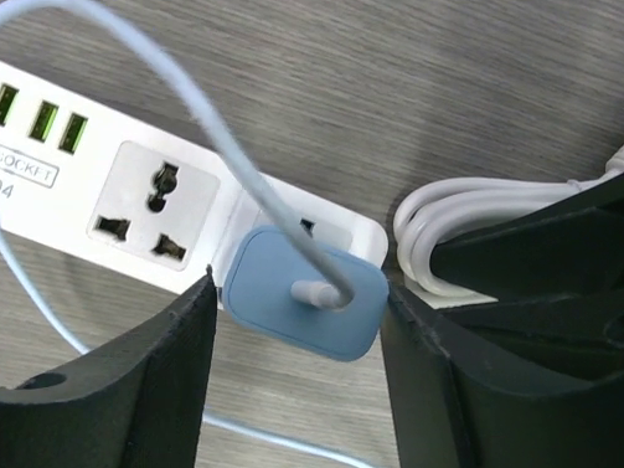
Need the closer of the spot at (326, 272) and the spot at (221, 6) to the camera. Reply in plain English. The nearer to the camera, of the spot at (326, 272) and the spot at (221, 6), is the spot at (326, 272).
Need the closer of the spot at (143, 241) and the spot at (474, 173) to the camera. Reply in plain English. The nearer to the camera, of the spot at (143, 241) and the spot at (474, 173), is the spot at (143, 241).
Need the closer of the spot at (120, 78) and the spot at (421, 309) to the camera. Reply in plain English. The nearer to the camera, of the spot at (120, 78) and the spot at (421, 309), is the spot at (421, 309).
